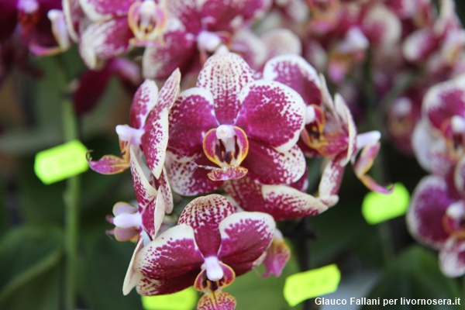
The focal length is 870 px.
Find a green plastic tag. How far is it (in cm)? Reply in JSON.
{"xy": [311, 284], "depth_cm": 40.3}
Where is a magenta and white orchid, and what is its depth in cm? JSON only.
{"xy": [233, 129], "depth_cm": 32.3}
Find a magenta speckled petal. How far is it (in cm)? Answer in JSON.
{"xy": [160, 125], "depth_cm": 31.1}
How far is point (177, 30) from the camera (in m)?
0.39
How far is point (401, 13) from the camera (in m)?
0.52
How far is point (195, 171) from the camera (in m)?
0.33
